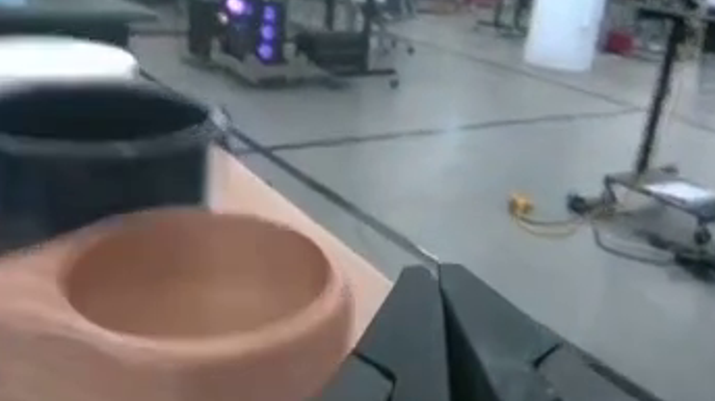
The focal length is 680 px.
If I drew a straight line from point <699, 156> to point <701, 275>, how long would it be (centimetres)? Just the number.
134
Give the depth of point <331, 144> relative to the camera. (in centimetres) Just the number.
374
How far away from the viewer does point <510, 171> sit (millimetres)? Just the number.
3617
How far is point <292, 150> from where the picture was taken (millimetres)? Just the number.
3553
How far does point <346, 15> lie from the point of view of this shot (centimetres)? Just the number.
519
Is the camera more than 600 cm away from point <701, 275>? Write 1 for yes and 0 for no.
0
